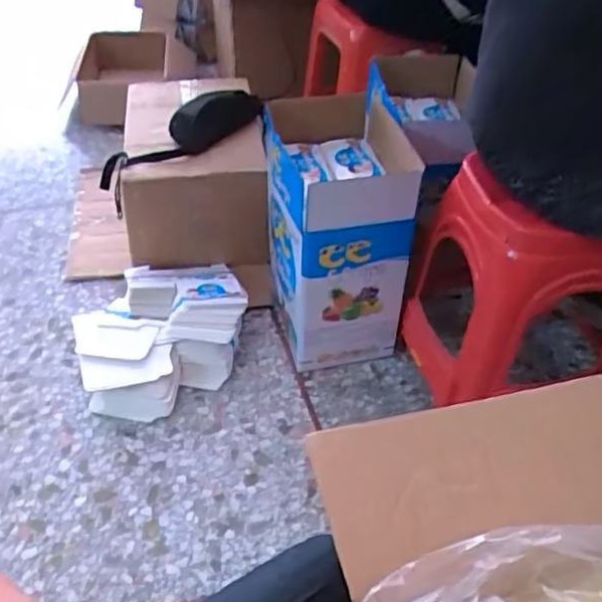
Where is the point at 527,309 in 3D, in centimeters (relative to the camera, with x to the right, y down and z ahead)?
(39.0, 1.4, 110.0)

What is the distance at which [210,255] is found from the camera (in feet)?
5.24

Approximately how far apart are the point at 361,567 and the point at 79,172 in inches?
69.74

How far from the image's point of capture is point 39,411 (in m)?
1.31

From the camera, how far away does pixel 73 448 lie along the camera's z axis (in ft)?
4.12

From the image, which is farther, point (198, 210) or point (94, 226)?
point (94, 226)

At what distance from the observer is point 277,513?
3.800ft

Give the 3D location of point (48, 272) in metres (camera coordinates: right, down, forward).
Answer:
(-0.643, -0.072, 1.645)

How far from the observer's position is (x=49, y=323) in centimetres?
146.3

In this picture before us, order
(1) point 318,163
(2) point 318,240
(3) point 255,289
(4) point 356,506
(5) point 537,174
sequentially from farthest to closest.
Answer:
(3) point 255,289 > (1) point 318,163 > (2) point 318,240 > (5) point 537,174 > (4) point 356,506

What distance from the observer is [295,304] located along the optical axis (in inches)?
50.79

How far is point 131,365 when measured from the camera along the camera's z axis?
50.69 inches

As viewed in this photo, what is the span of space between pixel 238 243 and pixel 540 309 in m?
0.75

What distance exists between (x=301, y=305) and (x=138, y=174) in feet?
1.67

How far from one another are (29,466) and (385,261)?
2.541 ft

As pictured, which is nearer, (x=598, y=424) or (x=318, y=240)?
(x=598, y=424)

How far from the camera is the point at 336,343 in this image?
1.36m

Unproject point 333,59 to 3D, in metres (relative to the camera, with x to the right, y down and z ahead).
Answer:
(0.099, -0.738, 1.969)

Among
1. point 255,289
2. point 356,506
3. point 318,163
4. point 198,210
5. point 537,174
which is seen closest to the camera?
point 356,506

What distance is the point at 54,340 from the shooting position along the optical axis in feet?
4.65

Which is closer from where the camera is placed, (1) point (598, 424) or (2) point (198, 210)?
(1) point (598, 424)

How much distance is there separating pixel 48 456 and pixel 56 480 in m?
0.07

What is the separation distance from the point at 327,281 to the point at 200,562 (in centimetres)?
55.1
